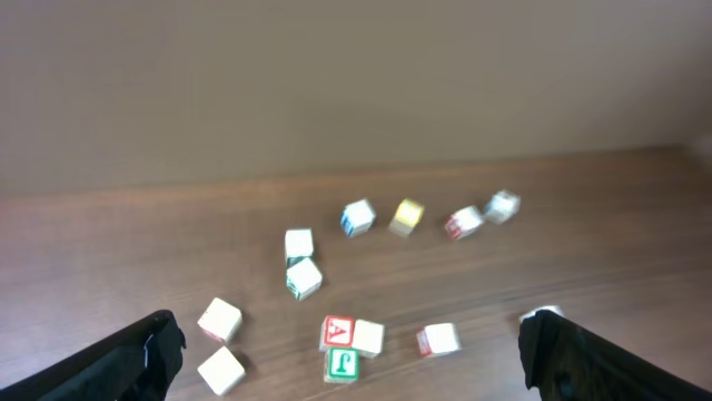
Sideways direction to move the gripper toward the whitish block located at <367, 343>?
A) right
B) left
A
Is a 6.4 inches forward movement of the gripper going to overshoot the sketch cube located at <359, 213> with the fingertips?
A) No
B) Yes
A
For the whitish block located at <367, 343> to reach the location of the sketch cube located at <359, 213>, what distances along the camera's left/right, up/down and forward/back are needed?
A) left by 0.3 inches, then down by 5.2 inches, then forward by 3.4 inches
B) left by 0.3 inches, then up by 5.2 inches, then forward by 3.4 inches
B
